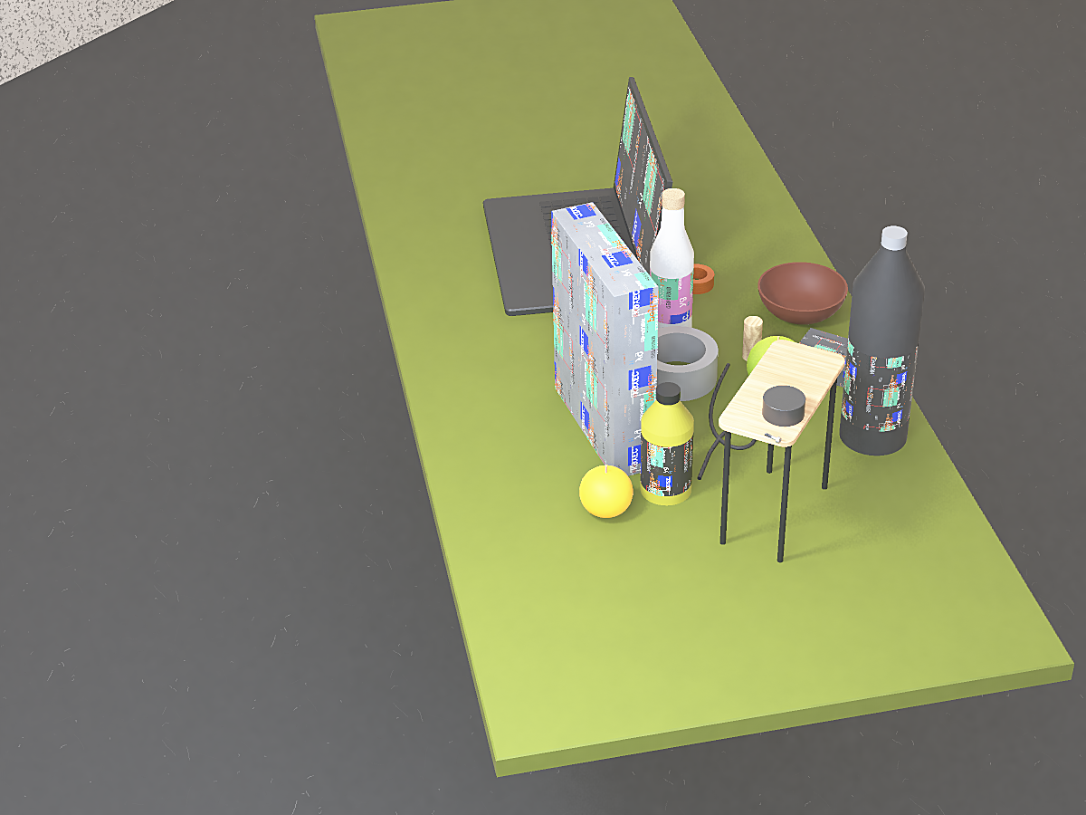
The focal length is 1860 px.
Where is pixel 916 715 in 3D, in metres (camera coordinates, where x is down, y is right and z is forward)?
(0.510, 0.618, 3.085)

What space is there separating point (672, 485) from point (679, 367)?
229 mm

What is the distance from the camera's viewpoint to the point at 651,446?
90.32 inches

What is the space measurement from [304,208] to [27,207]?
666 mm

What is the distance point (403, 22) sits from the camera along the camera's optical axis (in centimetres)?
345.9

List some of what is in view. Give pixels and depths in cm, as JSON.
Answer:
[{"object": "bottle", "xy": [666, 448], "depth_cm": 228.6}]

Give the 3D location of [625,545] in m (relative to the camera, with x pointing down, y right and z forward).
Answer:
(0.169, 0.101, 2.283)

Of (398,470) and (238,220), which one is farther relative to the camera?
(238,220)

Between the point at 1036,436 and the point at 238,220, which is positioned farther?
the point at 238,220

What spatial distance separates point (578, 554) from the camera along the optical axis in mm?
2272

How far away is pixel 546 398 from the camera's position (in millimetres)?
2524

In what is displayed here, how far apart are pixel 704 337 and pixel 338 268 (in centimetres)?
180.9

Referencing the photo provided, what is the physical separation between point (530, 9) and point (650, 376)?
1.388 metres

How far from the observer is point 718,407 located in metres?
2.500

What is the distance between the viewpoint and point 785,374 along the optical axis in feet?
7.306

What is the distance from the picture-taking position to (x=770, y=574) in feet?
7.334

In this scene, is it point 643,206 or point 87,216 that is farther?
point 87,216

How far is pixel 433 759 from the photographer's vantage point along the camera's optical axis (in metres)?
3.032
